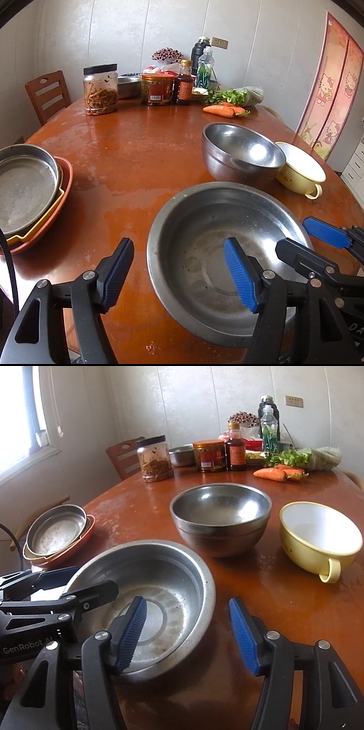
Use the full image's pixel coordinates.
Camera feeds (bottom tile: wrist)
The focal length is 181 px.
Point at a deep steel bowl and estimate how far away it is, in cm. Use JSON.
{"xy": [220, 519], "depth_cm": 22.7}
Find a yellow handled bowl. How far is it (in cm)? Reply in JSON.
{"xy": [319, 540], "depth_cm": 20.1}
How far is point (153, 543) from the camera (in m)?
0.184
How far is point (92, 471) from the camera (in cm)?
111.9
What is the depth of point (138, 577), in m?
0.194
